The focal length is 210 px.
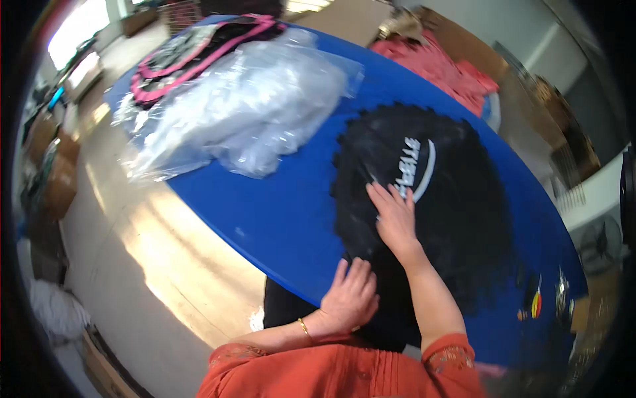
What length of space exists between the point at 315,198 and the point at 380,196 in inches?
5.89

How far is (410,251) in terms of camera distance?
0.366 meters

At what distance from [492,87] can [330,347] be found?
2322 millimetres

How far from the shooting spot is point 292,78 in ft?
1.521

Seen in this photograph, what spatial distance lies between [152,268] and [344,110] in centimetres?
147.8

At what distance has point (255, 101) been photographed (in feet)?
1.471

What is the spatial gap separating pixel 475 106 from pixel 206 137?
1.783 m

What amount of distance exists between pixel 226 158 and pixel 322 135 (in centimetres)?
26.2

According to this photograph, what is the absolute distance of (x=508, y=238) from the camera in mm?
516

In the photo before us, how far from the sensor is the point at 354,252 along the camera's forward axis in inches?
17.17

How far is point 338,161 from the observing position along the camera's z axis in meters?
0.517

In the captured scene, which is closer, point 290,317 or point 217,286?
point 290,317

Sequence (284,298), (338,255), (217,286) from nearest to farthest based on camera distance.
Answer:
(338,255) → (284,298) → (217,286)

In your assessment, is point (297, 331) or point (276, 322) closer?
point (297, 331)

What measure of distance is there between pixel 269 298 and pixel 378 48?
65.05 inches

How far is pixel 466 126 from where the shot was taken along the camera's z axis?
64.0 centimetres

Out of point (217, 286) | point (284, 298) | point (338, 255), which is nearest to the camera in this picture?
point (338, 255)

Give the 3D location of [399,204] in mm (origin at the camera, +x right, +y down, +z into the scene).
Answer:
(166, 16, 440)

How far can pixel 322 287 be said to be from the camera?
445mm

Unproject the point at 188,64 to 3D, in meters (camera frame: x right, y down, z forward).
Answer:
(-0.488, -0.474, 0.487)

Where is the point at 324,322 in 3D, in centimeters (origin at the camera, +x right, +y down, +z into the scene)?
(-0.2, 25.1, 35.4)

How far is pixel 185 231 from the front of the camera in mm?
1088

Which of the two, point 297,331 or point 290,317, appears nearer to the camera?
point 297,331
